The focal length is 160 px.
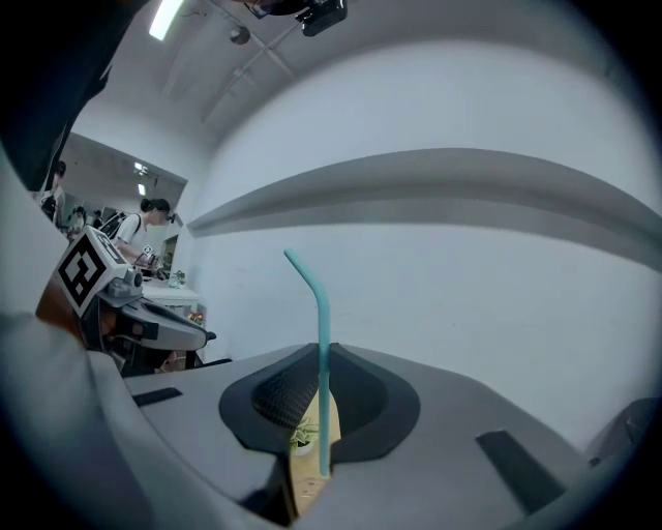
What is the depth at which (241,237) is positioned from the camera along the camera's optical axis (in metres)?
1.01

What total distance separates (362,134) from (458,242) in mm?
479

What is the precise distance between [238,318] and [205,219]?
3.980ft

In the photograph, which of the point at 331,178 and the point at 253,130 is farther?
the point at 253,130

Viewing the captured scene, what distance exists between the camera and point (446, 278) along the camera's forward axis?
398 millimetres

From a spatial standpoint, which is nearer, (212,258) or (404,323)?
(404,323)

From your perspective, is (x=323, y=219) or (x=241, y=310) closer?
(x=323, y=219)

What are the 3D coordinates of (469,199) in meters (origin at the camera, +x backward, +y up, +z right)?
(-0.389, 0.213, 0.447)

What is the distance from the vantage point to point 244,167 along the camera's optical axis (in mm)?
868

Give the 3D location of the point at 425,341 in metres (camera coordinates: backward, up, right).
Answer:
(-0.392, -0.224, 0.275)

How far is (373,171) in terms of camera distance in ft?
1.57

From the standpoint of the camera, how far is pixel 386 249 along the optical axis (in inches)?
20.06

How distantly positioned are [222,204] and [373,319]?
1178 mm

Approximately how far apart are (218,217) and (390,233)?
1.51m

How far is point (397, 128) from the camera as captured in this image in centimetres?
38.3

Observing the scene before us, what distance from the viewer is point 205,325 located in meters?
1.16

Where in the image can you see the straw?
(321, 310)

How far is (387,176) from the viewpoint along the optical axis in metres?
0.49
